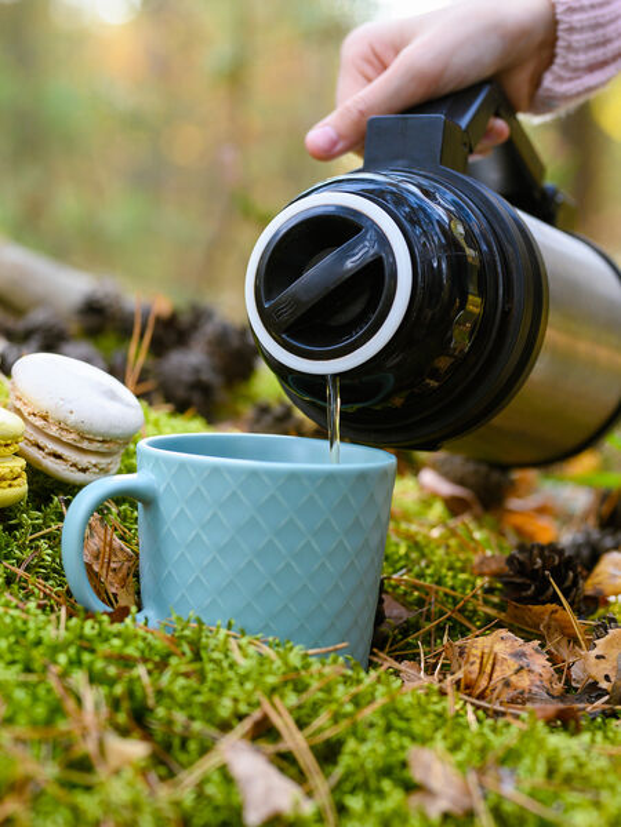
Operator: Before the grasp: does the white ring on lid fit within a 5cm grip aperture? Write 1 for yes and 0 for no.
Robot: 0
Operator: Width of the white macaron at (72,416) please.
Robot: approx. 4.4cm
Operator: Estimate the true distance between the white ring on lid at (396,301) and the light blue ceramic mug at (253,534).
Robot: approx. 9.2cm
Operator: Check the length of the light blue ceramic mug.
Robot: approx. 10.3cm
